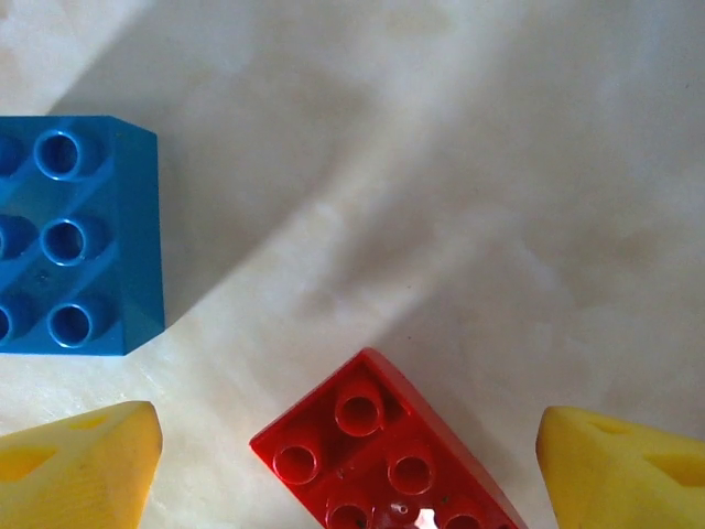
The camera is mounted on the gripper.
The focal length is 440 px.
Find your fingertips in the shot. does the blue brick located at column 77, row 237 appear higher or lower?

In the shot, the blue brick located at column 77, row 237 appears higher than the fingertips.

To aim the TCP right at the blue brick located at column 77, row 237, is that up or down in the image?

Up, in the image.

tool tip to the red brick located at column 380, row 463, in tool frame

Roughly 0.006 m to the right, 0.002 m down and 0.008 m back.

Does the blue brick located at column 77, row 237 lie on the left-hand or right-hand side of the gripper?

left

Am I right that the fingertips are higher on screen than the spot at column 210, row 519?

Yes.

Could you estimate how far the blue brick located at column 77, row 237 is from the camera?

Roughly 0.084 m.

